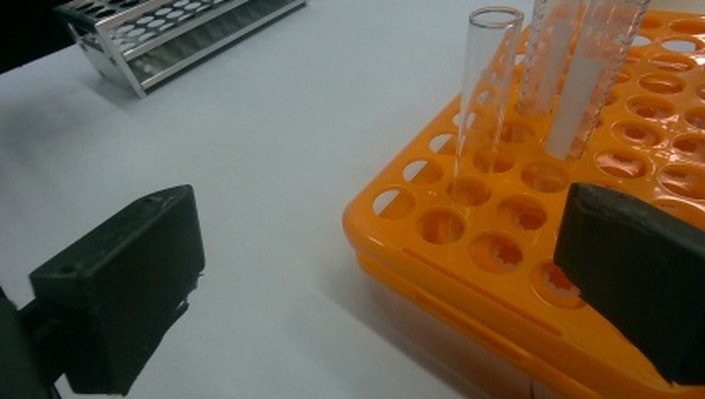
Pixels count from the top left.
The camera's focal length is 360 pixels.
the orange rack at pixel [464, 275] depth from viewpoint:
0.124 meters.
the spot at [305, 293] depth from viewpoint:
0.184 meters.
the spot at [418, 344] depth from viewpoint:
0.158 meters.
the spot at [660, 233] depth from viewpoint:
0.062 meters.
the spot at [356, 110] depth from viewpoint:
0.289 meters.
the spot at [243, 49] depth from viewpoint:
0.401 meters.
